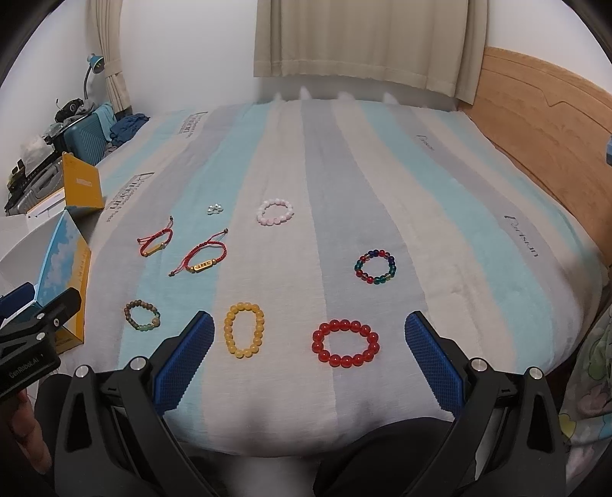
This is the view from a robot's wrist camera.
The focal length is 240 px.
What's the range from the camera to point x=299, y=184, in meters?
Looks like 0.510 m.
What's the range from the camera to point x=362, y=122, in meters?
Looks like 0.886 m.
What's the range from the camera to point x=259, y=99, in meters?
Looks like 1.071 m.
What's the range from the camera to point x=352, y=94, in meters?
Looks like 1.098 m.
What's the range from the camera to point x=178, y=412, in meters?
Looks like 0.188 m.
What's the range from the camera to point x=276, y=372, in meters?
Looks like 0.236 m.
